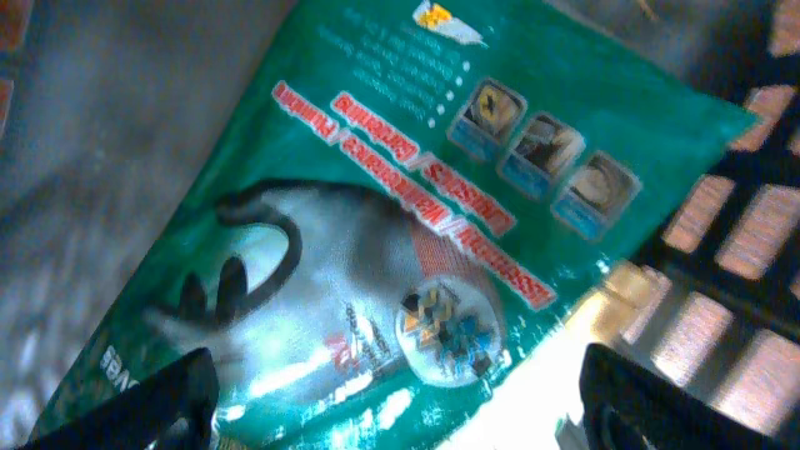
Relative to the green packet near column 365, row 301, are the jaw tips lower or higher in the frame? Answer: lower
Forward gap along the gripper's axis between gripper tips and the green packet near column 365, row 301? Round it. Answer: 3 centimeters
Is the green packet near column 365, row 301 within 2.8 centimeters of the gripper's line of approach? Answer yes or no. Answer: yes
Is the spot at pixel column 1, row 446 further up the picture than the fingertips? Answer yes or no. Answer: no
